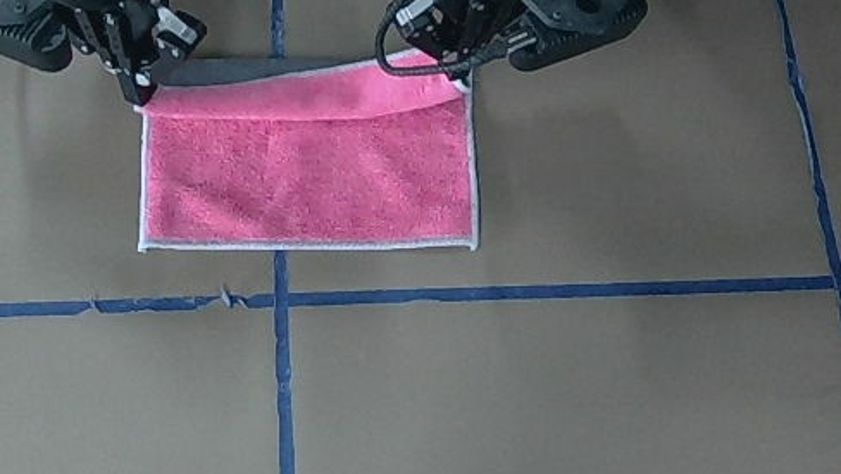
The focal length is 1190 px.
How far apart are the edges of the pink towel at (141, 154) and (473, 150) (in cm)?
24.5
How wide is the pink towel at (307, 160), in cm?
12.9
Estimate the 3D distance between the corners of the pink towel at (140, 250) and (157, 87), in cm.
11.7
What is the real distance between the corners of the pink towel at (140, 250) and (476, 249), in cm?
24.0
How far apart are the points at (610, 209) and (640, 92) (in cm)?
10.1
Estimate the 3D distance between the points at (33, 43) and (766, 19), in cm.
58.3
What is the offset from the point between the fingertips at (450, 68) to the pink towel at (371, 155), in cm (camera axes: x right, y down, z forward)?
-5.7, 6.3, 2.5
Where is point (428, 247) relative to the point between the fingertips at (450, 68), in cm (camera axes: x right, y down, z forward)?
-1.6, 12.9, -0.2
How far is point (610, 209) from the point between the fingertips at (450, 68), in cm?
15.9
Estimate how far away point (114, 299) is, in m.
0.832
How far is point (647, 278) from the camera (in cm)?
85.1
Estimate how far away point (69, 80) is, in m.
0.895
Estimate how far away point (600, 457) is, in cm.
80.1
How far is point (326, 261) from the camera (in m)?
0.843
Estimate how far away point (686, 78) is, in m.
0.924
